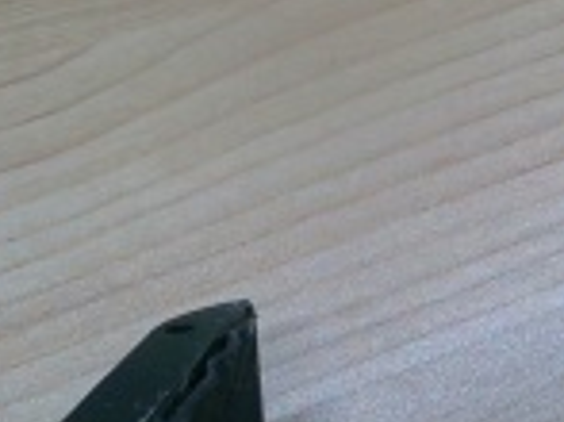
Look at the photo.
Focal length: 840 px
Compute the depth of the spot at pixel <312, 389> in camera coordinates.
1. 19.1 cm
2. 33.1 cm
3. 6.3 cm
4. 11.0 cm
4

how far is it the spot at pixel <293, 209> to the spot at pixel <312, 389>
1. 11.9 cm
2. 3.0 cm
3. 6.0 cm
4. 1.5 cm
2

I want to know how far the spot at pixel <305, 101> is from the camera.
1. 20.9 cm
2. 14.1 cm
2

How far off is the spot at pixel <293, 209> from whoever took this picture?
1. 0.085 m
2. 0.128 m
2

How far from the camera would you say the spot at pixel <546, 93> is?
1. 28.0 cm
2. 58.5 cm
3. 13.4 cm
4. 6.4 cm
3

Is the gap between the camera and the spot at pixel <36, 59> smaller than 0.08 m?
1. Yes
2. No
2

